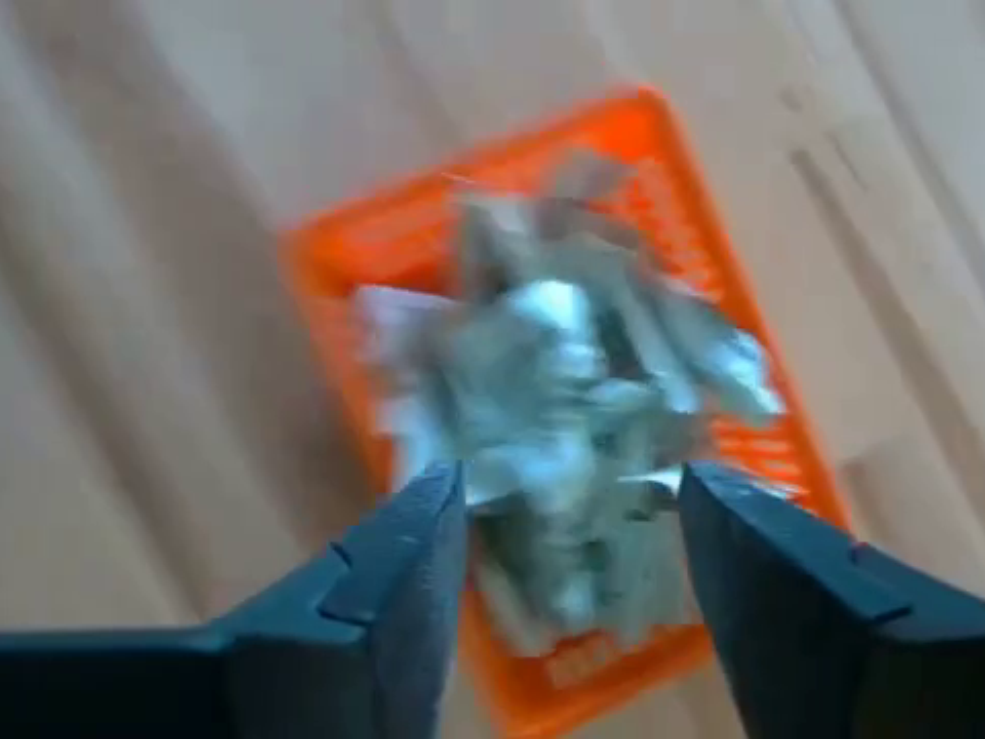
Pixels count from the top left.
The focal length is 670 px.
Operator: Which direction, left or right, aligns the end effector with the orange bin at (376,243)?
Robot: left
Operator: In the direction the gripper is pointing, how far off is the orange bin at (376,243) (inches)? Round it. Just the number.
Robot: 4
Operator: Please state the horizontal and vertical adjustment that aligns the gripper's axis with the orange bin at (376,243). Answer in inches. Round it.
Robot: 2 to the left; 1 up
